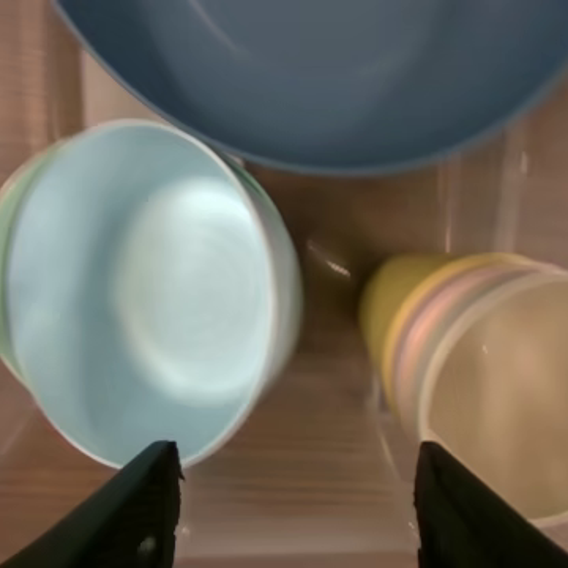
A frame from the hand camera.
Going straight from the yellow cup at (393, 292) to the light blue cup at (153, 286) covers 0.095 meters.
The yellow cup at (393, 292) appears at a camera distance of 0.198 meters.
